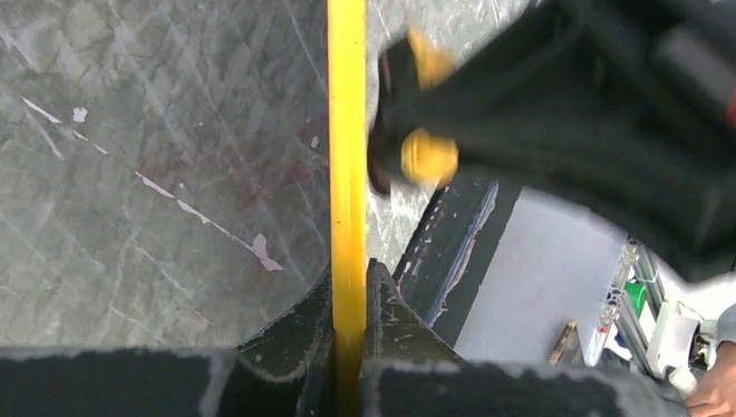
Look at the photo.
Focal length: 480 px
| point <104, 310> depth (millimetres) | 255 |
| closer to viewer point <618, 142> vs point <36, 297> | point <618, 142> |
| viewer distance to point <719, 97> (millimetres) | 118 |
| camera depth of point <579, 29> (millimetres) | 156 |
